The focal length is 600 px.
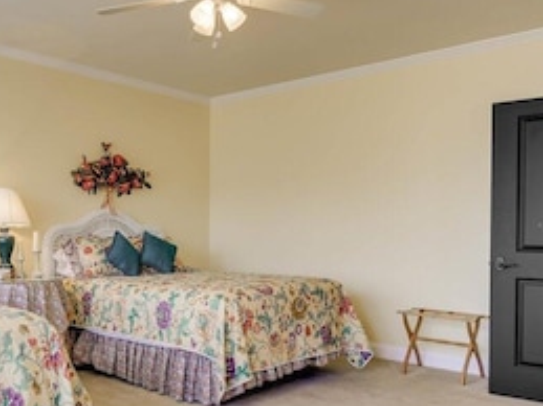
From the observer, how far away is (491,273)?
14.9 feet

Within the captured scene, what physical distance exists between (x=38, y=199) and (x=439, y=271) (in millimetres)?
3292

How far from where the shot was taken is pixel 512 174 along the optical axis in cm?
447

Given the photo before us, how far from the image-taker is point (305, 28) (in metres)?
4.41

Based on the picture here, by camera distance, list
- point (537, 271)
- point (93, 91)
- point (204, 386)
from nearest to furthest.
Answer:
point (204, 386)
point (537, 271)
point (93, 91)

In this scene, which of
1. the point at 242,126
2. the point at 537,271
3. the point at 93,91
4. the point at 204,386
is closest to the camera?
the point at 204,386

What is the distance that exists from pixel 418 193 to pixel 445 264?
2.01 feet

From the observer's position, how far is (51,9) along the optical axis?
3.72 meters

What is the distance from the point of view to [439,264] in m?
5.14

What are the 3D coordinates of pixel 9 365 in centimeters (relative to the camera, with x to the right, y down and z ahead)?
(-112, 70, 235)

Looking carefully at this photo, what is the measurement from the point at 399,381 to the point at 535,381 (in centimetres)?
83

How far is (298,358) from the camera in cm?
425

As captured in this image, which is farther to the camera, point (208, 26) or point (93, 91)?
point (93, 91)

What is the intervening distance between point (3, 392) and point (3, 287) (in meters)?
1.59

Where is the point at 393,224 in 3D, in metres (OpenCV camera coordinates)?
(0.96, 0.21, 5.36)

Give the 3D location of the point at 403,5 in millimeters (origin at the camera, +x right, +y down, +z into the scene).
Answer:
(773, -1229, 4121)

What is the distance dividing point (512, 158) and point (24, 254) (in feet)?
11.9

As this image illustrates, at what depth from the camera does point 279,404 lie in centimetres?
378

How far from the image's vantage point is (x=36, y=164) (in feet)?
15.4

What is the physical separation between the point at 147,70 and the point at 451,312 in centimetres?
319

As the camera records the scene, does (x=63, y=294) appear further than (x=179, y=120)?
No

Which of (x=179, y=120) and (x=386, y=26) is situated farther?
(x=179, y=120)

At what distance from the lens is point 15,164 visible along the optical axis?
14.9 feet
